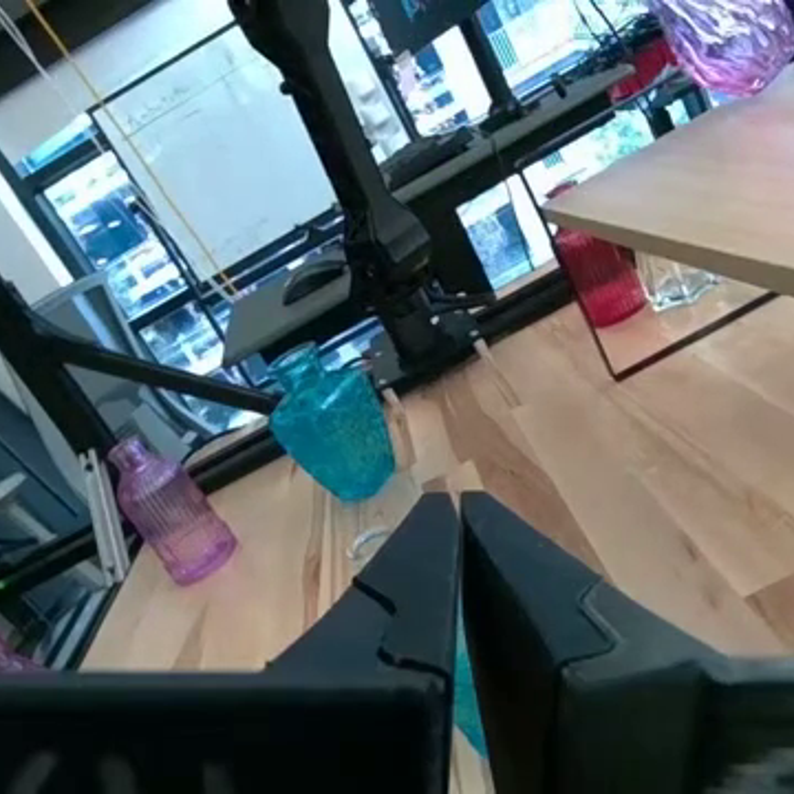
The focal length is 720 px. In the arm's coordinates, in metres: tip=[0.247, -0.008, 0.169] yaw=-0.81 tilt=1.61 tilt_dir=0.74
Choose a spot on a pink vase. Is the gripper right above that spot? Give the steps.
Pink vase: at (735, 40)
Going straight down, the gripper lands: below the picture
Offset right in the picture ≈ 0.227 m
Offset up in the picture ≈ 0.366 m
Picture right, in the arm's axes = (cos(yaw), sin(yaw)) = (cos(-0.81), sin(-0.81)) = (0.689, -0.724)
Picture up, in the arm's axes = (-sin(yaw), cos(yaw)) = (0.724, 0.689)
Move = offset right × picture right + offset up × picture up = 0.227 × (0.689, -0.724) + 0.366 × (0.724, 0.689) = (0.421, 0.088) m
Target = tip + move = (0.247, -0.008) + (0.421, 0.088) = (0.668, 0.080) m
Distance to move = √(0.421² + 0.088²) = 0.430 m
Lined up (within 0.02 m)? 0.430 ≥ 0.02, so no
